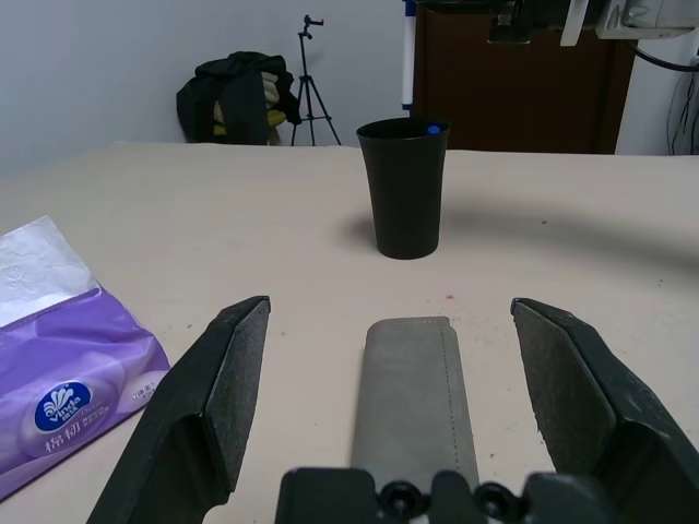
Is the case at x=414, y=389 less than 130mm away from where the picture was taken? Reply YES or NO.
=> NO
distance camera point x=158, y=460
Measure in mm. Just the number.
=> 66
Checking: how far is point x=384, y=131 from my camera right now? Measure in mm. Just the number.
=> 403
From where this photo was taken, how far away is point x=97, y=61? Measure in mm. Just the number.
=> 1335
